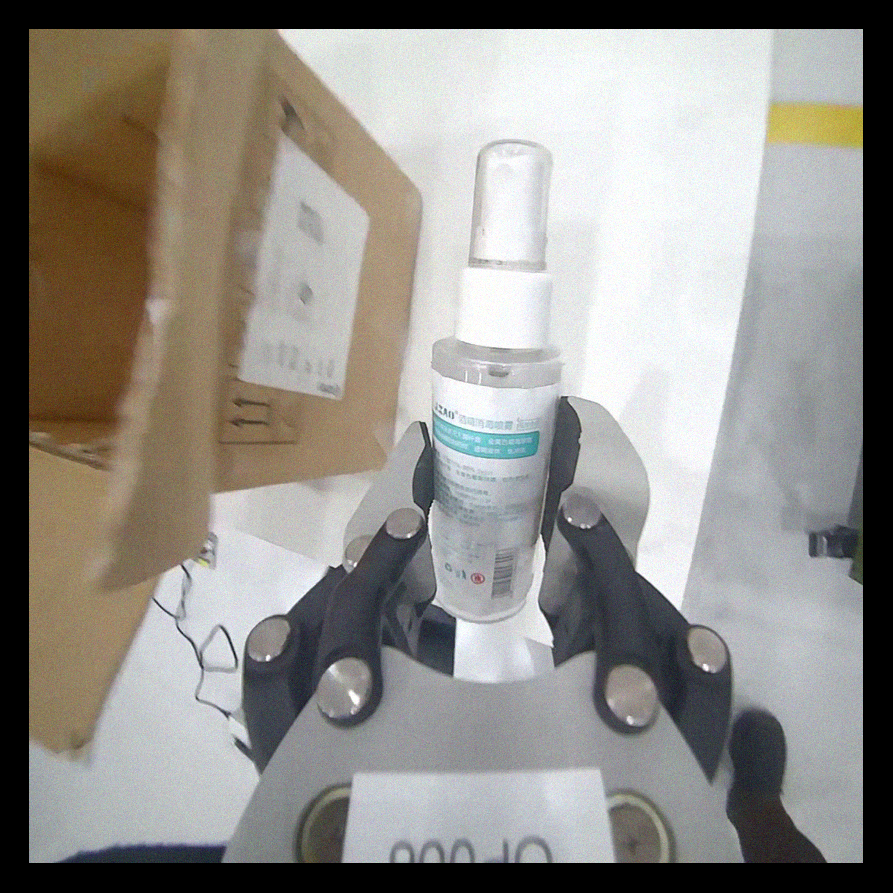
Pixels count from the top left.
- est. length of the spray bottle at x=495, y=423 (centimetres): 14.4
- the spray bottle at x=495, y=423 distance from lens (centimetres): 10.3
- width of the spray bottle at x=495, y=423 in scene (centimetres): 3.7
